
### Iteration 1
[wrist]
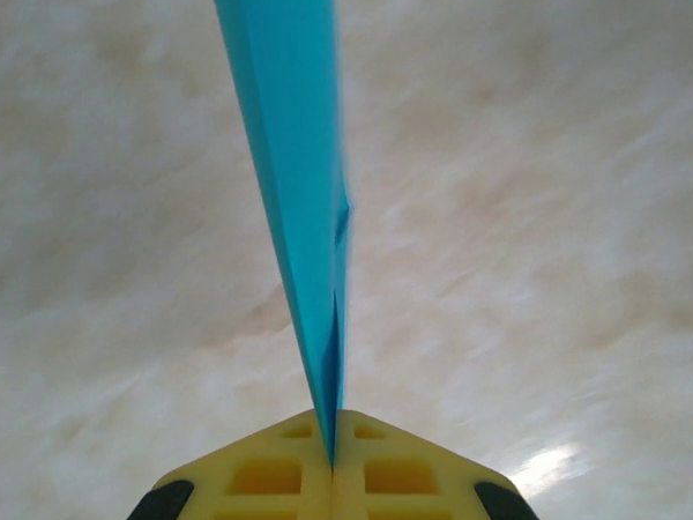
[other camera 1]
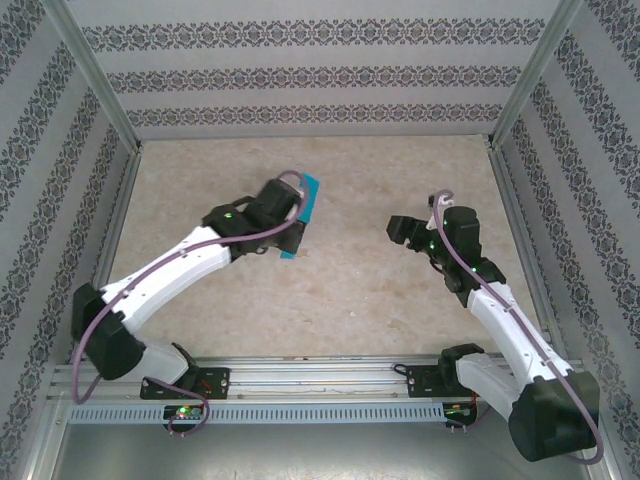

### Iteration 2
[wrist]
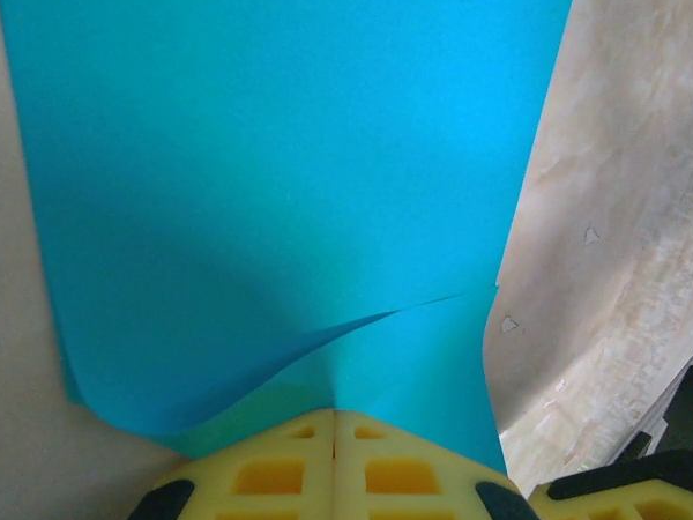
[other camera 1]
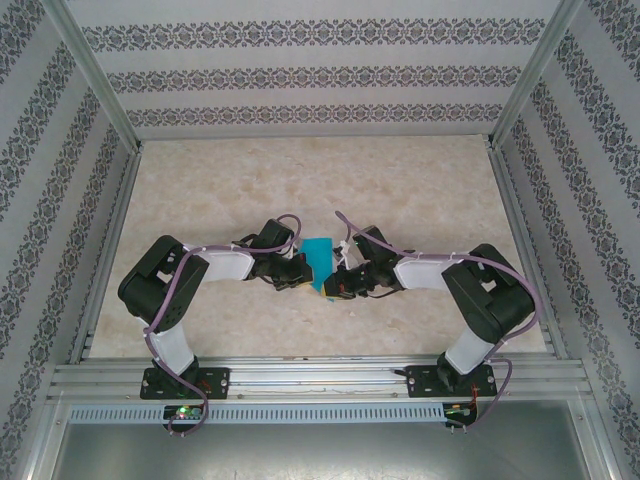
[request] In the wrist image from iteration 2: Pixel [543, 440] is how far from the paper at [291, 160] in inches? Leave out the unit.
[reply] 7.9
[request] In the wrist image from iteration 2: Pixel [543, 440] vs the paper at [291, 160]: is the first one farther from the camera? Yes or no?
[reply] yes
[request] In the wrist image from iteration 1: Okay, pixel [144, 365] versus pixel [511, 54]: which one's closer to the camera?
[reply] pixel [144, 365]
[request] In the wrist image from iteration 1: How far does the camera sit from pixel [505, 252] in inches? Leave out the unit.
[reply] 12.6
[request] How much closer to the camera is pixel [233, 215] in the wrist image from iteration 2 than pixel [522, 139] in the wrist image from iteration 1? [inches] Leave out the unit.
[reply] 11.0
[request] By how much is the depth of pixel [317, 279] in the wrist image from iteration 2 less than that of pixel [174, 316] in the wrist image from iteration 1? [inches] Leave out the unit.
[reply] 8.1
